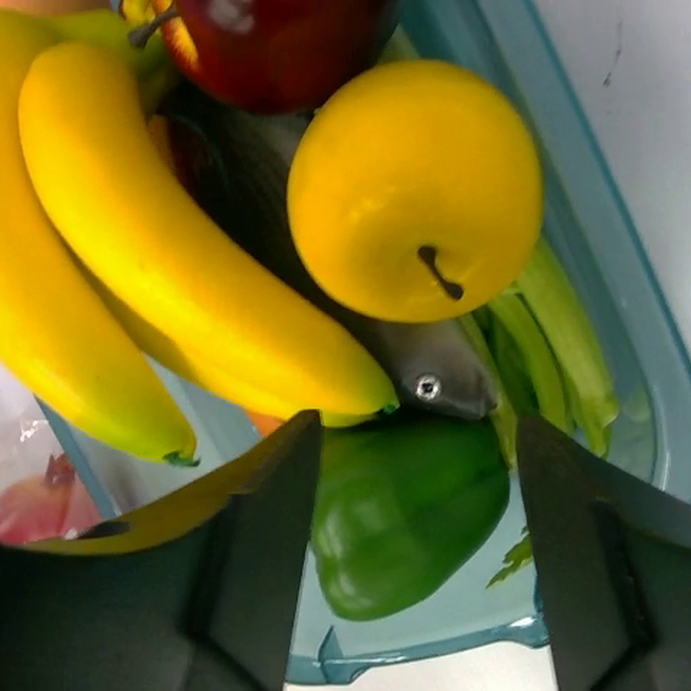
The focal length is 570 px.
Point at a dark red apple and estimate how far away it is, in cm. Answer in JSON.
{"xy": [281, 43], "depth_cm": 15.6}
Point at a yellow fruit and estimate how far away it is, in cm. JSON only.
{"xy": [415, 186], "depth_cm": 15.1}
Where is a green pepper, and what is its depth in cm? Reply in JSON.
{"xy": [403, 520], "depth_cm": 21.0}
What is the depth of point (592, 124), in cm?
22.7
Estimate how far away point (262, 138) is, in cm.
23.6
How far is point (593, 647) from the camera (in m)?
0.08
